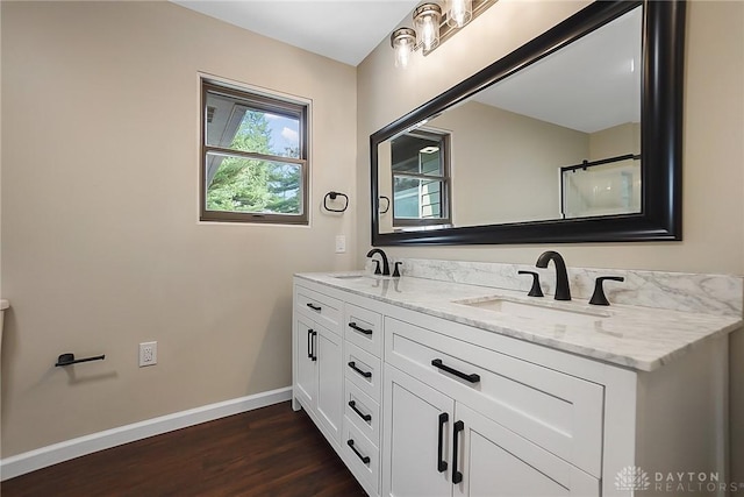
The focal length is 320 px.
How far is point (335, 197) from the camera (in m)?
2.322
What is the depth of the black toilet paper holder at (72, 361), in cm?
155.1
